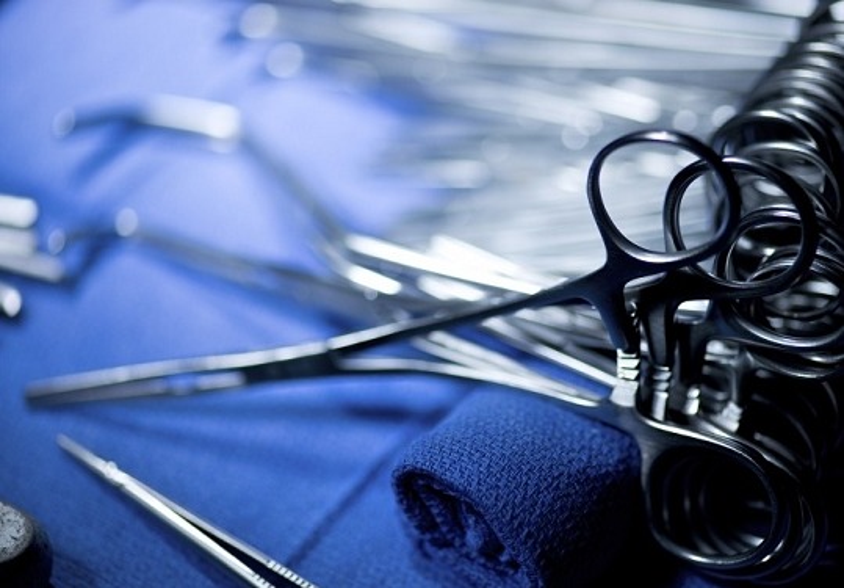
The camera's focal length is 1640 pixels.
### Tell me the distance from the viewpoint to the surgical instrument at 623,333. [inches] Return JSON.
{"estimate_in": 13.8}

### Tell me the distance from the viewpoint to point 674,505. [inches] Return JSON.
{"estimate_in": 14.6}

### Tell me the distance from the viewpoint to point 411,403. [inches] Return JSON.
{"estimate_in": 17.2}

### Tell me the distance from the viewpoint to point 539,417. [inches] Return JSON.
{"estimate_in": 14.8}

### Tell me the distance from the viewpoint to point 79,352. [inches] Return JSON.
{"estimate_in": 18.3}

